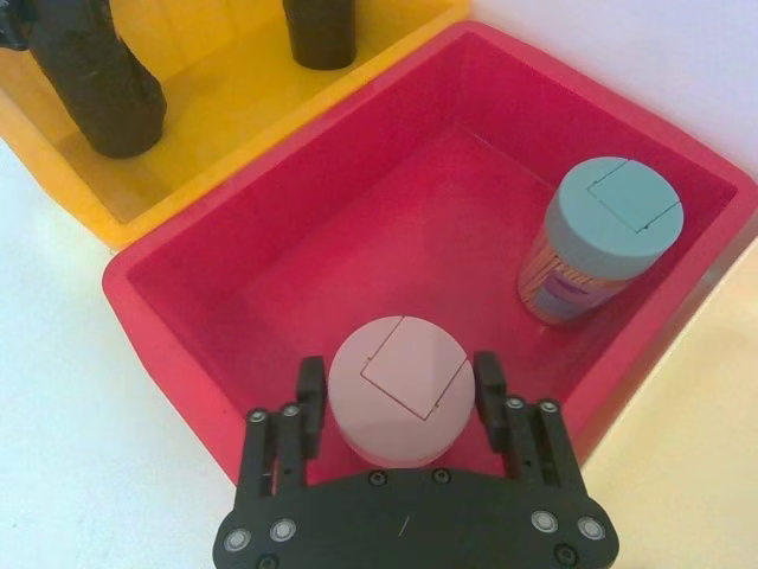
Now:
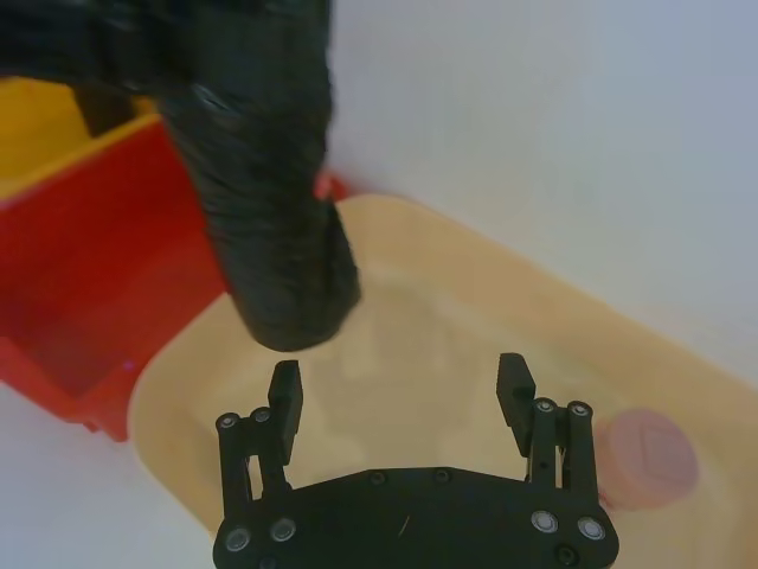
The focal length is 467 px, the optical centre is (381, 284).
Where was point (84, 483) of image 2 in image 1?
out of view
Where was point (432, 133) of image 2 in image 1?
out of view
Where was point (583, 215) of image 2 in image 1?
out of view
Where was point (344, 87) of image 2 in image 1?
out of view
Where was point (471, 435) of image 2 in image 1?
out of view
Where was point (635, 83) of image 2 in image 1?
out of view
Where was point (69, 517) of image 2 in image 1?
out of view
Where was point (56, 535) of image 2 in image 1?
out of view
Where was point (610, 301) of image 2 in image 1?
out of view
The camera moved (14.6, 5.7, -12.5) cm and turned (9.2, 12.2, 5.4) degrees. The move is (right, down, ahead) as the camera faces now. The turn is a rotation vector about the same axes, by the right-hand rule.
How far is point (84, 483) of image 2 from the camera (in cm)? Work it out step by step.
Same point in image 1: out of view, so can't triangulate
Depth by eye ≈ 29.0 cm
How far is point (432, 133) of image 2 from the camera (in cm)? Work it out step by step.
Same point in image 1: out of view, so can't triangulate
Depth by eye ≈ 30.8 cm
